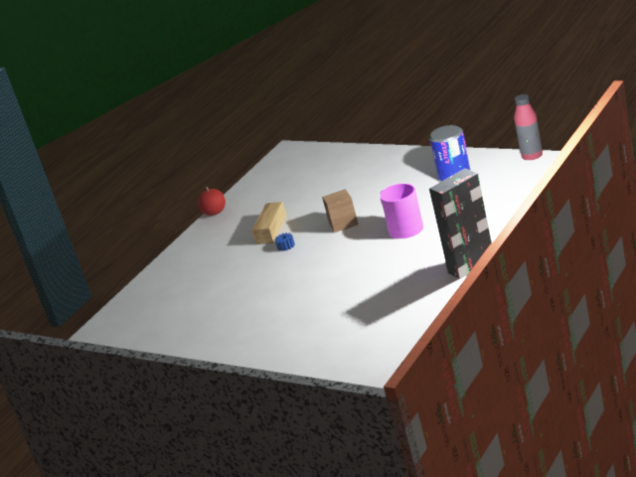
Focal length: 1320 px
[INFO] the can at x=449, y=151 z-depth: 9 ft
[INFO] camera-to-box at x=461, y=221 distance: 8 ft
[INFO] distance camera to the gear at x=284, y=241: 9 ft
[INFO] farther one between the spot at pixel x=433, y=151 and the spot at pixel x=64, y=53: the spot at pixel x=64, y=53
